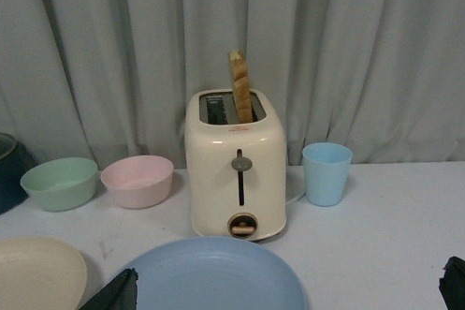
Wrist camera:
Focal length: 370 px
Would a 200 millimeters advance of the TCP along its approach vector fall short of the toaster? -> yes
Work out how far left or right the toaster is from the claw. Tell me briefly. -> The side-to-side move that centers the gripper on the toaster is 18 millimeters left.
